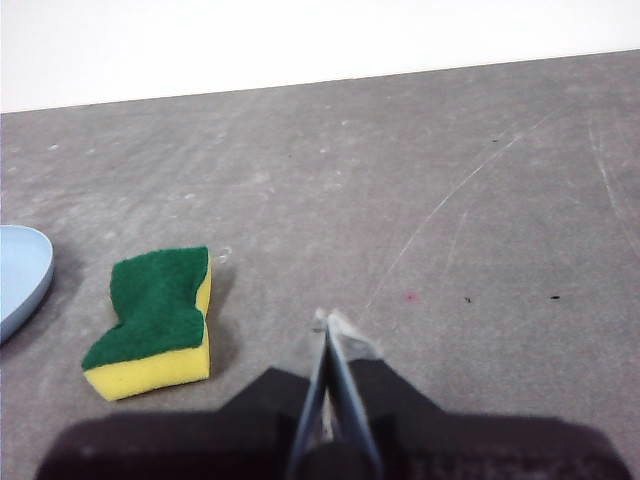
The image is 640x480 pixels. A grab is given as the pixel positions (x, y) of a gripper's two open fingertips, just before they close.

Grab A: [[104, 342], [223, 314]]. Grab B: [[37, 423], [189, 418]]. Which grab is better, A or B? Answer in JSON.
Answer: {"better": "A", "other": "slips"}

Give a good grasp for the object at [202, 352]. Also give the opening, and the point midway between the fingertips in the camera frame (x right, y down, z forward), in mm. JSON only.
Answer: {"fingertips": [[97, 328], [228, 304]], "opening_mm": 88, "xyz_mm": [-111, 53, 306]}

